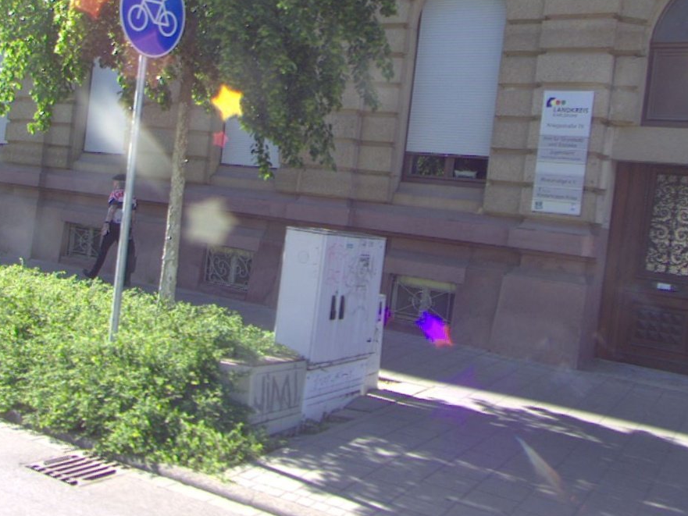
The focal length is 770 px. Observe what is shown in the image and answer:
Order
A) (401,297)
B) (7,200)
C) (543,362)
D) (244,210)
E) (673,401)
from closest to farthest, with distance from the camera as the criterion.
(673,401), (543,362), (401,297), (244,210), (7,200)

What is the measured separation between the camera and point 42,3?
661 centimetres

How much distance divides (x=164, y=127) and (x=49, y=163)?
3050 mm

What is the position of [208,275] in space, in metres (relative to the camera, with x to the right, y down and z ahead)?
(-2.25, 0.28, 12.62)

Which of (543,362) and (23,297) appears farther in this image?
(543,362)

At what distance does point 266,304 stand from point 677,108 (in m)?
6.18

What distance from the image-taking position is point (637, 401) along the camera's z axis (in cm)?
817

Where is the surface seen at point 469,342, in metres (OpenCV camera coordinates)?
(1.63, 1.07, 10.29)

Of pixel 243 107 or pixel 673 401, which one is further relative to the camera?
pixel 673 401

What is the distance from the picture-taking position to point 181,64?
853 cm

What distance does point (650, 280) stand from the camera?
9.88 metres

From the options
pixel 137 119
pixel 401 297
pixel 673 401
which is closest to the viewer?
pixel 137 119

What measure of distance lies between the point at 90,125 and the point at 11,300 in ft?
28.2

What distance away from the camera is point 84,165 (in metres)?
14.1

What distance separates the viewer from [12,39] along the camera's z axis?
7.06 meters

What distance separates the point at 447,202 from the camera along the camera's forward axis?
10756 mm

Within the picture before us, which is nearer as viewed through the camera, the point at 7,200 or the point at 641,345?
the point at 641,345

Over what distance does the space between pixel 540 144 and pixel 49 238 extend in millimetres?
9210

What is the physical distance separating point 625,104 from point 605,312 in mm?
2545

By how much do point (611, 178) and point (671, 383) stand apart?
2463 millimetres

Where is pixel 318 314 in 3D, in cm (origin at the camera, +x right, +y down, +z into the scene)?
(-21, 43, 616)

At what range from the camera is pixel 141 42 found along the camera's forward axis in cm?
532

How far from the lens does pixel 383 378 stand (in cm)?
796
